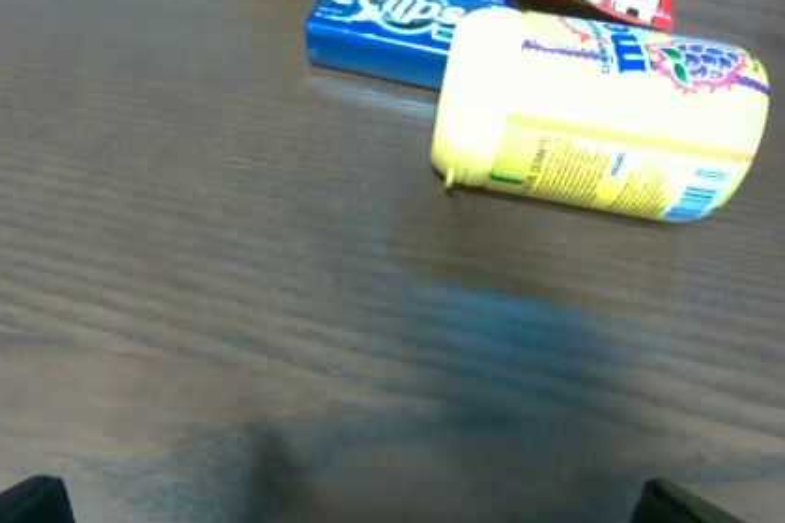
Sweeping your gaze from the left side of the picture, which of the yellow bottle seen at x=600, y=116 or the blue Oreo pack would you notice earlier? Return JSON.
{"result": "the blue Oreo pack"}

If the yellow bottle seen at x=600, y=116 is nudged a bit to the left in the camera view, does the horizontal gap between it and the blue Oreo pack shrink? Return JSON.
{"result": "yes"}

